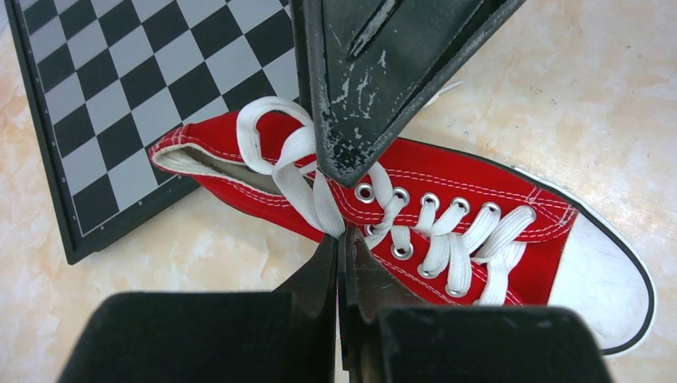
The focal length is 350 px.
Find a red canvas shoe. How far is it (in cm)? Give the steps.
Location: (481, 234)
Opposite edges: (158, 142), (654, 288)
Size in pixels = sqrt((654 - 158)**2 + (288 - 142)**2) = 517 px
Physical size ~ 23.6 cm
Depth = focal length * physical size / size in pixels = 350 * 23.6 / 517 = 16.0 cm
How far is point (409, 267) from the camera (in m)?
0.158
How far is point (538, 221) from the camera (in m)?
0.162
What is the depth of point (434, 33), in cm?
8.8
